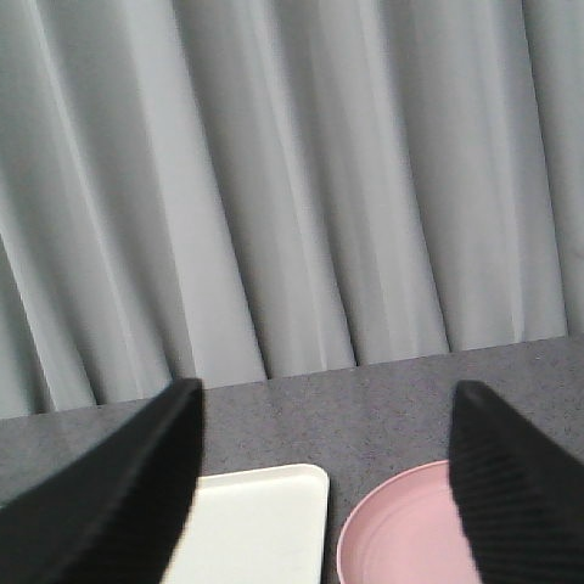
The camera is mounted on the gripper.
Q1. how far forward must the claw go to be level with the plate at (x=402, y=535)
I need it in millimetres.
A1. 278 mm.

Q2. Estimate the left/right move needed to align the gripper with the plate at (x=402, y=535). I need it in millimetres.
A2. Right by 61 mm.

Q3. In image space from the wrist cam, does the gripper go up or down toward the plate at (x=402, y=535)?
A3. Down.

